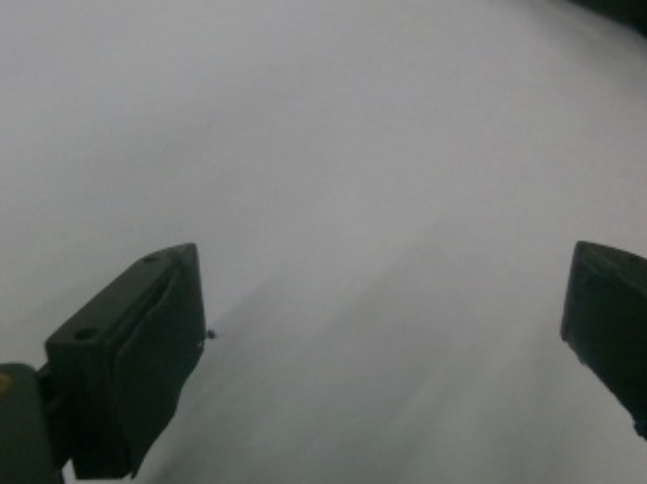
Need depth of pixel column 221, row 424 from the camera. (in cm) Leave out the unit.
11

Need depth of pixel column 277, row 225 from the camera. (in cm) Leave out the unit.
14

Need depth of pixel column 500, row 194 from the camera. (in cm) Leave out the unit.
16

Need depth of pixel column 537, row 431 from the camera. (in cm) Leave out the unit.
12

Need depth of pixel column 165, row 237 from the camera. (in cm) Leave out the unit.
13

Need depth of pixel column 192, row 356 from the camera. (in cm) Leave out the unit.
9

